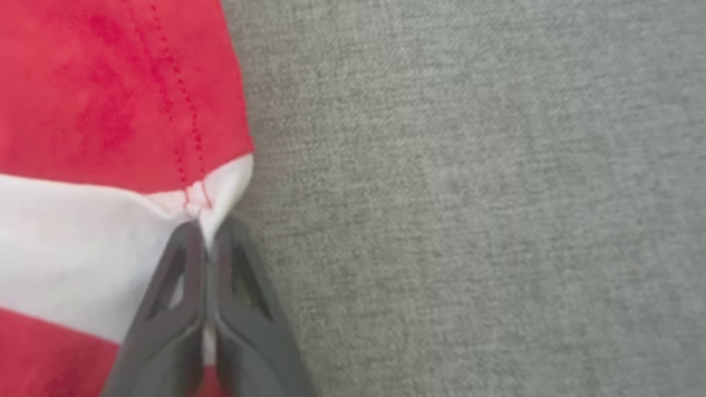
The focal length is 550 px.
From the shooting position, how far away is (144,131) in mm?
103

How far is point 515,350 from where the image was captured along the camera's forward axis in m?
0.101

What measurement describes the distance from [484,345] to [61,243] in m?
0.079

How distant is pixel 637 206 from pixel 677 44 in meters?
0.036

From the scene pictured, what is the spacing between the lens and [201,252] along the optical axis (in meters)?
0.090

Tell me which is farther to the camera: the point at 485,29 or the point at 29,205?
the point at 485,29

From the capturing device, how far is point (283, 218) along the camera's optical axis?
104 mm

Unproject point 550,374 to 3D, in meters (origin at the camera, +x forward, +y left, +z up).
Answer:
(0.100, -0.033, -0.030)

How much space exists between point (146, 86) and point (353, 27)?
0.045m

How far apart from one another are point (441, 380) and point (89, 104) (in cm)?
8.5

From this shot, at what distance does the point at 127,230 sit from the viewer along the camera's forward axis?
0.096 m

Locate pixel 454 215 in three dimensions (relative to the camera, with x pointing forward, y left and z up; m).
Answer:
(0.107, -0.018, -0.003)

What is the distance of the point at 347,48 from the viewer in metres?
0.116

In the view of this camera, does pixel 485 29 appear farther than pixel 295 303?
Yes

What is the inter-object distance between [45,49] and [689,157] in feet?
0.417

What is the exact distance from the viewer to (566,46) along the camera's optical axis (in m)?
0.120

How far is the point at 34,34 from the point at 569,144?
0.109 metres

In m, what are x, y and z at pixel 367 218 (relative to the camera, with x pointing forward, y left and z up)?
(0.105, -0.002, -0.004)

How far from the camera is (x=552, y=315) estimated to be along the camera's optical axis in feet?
0.338

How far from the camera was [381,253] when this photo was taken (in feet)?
0.339

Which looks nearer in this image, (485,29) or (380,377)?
(380,377)
